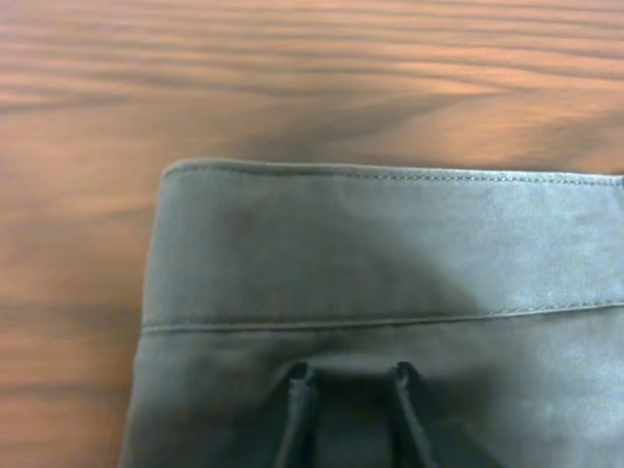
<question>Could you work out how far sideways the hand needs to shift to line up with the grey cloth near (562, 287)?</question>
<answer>6.1 centimeters to the right.</answer>
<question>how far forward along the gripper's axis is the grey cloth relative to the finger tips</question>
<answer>3.1 centimeters.</answer>
